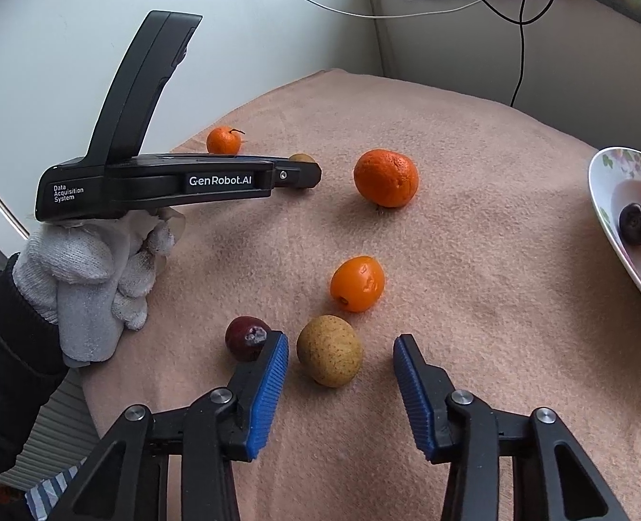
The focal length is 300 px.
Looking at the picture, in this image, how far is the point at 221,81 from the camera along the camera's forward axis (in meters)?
0.31

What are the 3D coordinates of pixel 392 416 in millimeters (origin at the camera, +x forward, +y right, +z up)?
(107, 29, -65)

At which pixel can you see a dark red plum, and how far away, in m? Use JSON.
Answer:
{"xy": [245, 338], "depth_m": 0.126}

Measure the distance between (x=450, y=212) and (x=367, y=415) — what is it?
12.6cm

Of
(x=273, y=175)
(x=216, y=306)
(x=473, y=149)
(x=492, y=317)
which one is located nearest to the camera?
(x=492, y=317)

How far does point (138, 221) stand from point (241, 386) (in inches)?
4.48

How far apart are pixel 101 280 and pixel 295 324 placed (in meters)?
0.11

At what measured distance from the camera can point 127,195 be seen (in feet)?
0.34

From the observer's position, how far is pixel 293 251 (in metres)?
0.18

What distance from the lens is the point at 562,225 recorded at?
139 millimetres

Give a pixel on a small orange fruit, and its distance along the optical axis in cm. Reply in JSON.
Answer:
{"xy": [357, 283], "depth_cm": 13.1}

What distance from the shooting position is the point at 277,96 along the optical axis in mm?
360

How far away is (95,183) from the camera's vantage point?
0.10m

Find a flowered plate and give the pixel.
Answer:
(608, 193)

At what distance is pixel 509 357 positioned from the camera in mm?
107

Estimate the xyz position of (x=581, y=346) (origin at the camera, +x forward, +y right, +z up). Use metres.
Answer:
(0.096, 0.127, -0.042)

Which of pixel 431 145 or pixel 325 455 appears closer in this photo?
pixel 325 455

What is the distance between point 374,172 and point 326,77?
302 millimetres

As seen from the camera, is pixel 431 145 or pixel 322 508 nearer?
pixel 322 508

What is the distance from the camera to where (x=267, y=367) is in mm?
92

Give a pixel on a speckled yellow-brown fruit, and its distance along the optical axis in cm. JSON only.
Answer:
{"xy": [329, 357], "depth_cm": 10.9}
